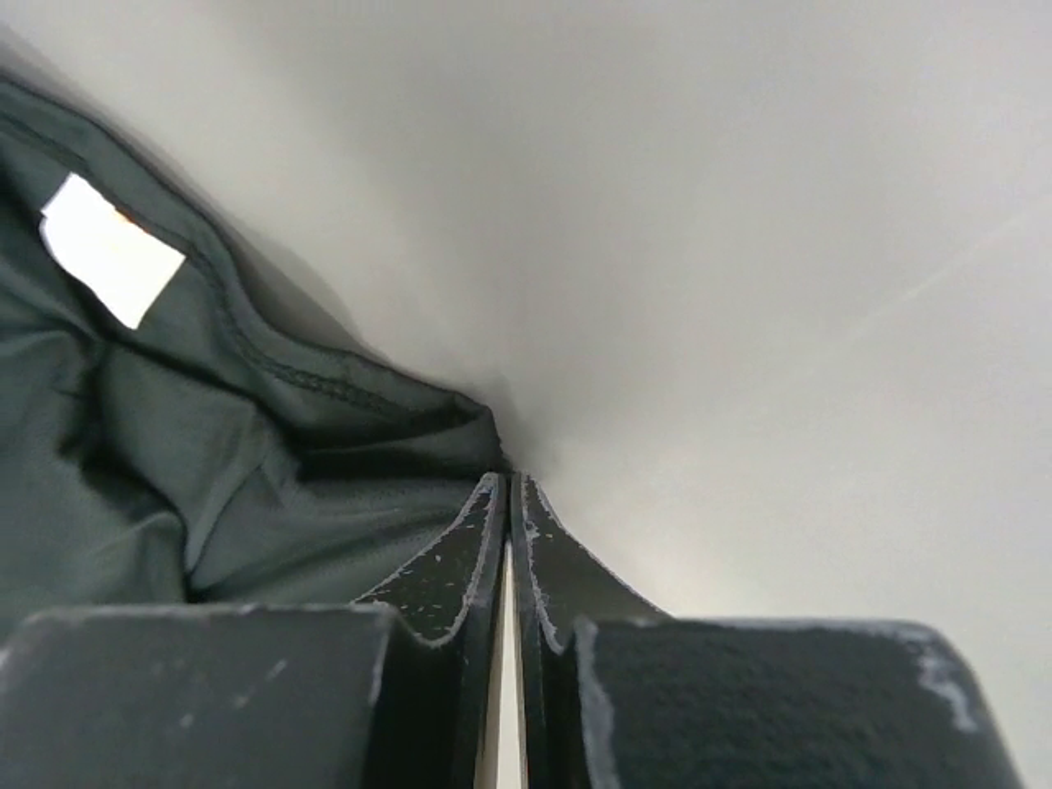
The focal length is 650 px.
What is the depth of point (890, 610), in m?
0.169
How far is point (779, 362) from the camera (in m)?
0.147
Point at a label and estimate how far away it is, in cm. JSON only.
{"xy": [112, 250], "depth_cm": 15.6}
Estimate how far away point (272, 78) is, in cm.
13.9
